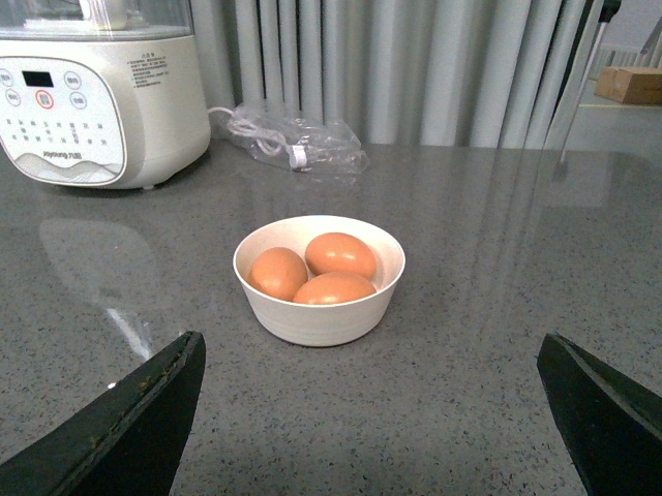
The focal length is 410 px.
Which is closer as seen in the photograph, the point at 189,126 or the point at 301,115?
the point at 189,126

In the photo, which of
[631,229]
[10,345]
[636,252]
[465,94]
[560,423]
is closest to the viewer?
[560,423]

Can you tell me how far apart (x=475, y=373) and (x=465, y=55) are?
1.739ft

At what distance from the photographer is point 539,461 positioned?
20.7cm

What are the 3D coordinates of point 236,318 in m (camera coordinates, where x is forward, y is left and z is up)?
(0.299, 0.069, -0.048)

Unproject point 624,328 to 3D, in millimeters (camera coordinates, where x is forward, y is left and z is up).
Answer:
(294, -211, -54)

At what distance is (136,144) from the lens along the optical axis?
0.442 metres

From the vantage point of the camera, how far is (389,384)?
0.813ft

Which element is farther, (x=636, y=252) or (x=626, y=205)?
(x=626, y=205)

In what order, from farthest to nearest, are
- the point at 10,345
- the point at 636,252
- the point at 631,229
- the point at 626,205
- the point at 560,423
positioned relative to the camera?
1. the point at 626,205
2. the point at 631,229
3. the point at 636,252
4. the point at 10,345
5. the point at 560,423

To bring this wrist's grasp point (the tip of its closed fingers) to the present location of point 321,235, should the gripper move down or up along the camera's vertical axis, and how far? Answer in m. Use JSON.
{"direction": "up", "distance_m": 0.037}

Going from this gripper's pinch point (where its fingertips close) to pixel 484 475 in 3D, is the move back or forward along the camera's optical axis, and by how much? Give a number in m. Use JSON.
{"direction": "forward", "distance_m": 0.100}

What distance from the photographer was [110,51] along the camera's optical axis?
401 mm

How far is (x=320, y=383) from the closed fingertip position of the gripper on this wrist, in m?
0.159

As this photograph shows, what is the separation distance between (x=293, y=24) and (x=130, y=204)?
35.5 centimetres

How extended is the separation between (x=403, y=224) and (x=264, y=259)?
191 mm

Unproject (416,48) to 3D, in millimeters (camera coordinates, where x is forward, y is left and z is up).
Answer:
(638, -132, 320)

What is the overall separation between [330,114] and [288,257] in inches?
17.43

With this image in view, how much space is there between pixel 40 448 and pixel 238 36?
26.32 inches

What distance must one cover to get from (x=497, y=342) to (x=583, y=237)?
0.687 feet

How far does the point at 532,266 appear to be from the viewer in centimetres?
36.6

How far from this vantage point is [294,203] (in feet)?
1.567

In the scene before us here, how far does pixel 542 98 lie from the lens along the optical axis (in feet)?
2.093

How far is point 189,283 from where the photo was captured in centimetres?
33.7

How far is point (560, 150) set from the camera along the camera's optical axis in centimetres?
66.1

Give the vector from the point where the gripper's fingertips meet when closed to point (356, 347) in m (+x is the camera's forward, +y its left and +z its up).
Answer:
(0.174, -0.008, -0.041)

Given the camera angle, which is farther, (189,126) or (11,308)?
(189,126)
